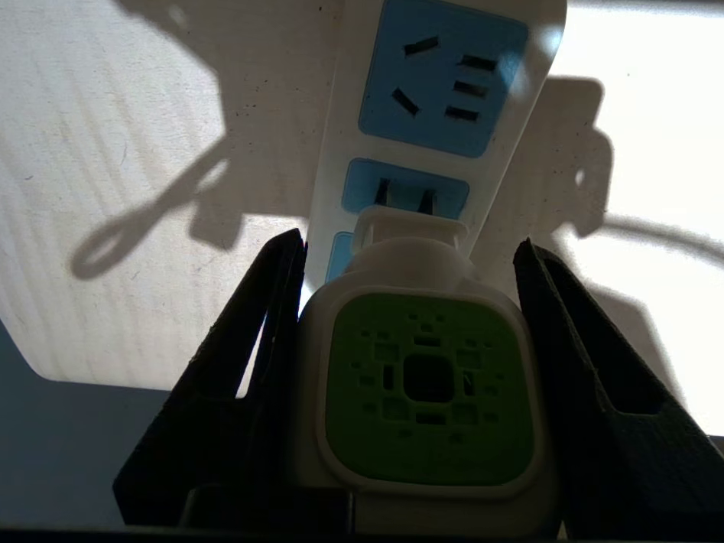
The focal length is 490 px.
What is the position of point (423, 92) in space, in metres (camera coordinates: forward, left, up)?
(0.124, -0.015, 0.045)

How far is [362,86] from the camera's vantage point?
4.90 inches

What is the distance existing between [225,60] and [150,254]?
0.09m

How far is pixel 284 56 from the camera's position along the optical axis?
15.1cm

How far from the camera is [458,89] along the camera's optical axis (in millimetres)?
125

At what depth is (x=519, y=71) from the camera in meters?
0.12

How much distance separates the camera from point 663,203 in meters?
0.17

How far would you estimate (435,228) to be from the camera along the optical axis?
0.403ft

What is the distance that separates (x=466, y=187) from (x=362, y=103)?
0.126 ft

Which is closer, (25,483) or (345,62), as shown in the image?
(345,62)

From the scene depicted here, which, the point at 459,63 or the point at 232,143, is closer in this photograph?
the point at 459,63

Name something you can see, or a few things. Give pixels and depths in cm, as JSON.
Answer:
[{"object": "power strip", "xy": [428, 110], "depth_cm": 12.7}]

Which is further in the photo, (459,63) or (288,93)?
(288,93)

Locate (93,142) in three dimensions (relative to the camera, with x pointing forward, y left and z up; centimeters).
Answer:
(17.6, 9.6, 4.6)

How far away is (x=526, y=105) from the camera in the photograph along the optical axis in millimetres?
127

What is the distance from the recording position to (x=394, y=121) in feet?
0.43

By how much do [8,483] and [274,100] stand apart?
125.1cm

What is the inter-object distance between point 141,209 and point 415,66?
0.12 m
